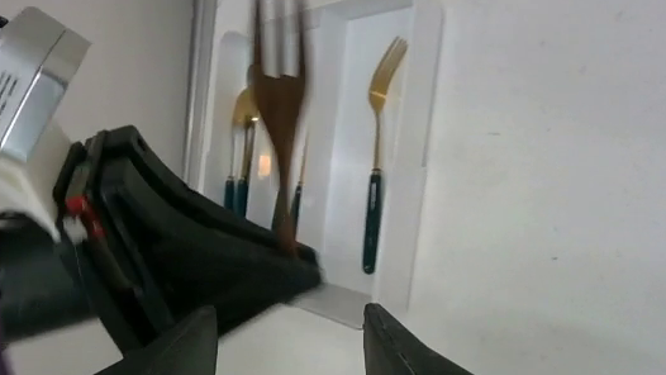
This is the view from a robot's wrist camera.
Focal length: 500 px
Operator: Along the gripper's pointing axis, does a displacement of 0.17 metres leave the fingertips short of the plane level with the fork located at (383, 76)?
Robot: Yes
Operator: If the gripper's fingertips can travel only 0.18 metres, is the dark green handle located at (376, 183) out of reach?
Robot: Yes
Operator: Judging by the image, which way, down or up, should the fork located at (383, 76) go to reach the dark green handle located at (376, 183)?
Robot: down
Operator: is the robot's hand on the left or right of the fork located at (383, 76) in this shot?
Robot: left
